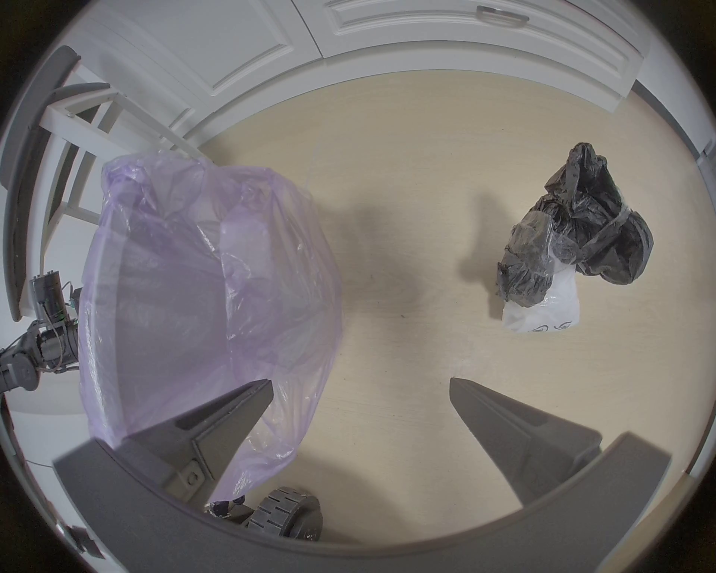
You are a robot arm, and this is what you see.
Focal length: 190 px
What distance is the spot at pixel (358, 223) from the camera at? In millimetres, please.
Roughly 276 mm
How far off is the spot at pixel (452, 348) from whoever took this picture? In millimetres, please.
Roughly 214 mm
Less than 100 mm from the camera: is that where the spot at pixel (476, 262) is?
No
